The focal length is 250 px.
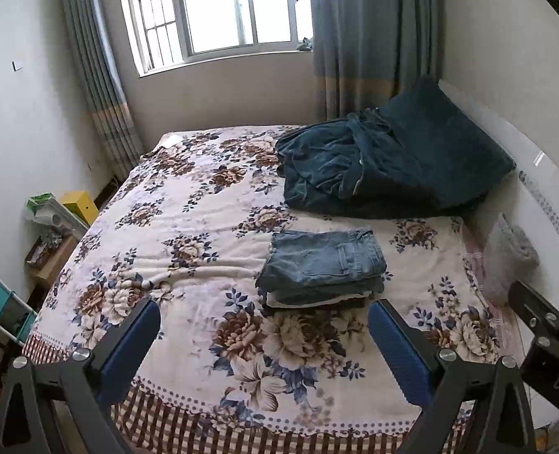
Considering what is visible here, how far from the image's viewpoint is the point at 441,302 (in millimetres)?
778

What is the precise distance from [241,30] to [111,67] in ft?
4.106

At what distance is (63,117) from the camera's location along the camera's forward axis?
5.209 ft

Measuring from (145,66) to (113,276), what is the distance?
2.136 m

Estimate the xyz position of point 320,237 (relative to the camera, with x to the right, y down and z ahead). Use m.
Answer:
(0.140, 0.036, 0.844)

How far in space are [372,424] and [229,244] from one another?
0.858 meters

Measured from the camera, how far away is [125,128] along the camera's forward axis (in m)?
2.045

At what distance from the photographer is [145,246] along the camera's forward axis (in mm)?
1026

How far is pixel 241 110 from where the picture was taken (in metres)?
1.997

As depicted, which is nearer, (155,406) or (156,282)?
(155,406)

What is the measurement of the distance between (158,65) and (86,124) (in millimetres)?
990

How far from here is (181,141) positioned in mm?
1809

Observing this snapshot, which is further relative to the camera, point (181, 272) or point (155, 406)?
point (181, 272)

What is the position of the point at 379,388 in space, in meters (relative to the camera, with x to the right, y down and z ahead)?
(0.306, 0.476, 0.590)

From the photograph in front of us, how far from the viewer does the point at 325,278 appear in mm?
693

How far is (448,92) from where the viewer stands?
1321mm

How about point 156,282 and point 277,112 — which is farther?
point 277,112

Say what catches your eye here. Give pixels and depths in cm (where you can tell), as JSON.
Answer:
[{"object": "floral blanket", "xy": [194, 210], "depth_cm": 118.1}, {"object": "window", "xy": [215, 0]}]
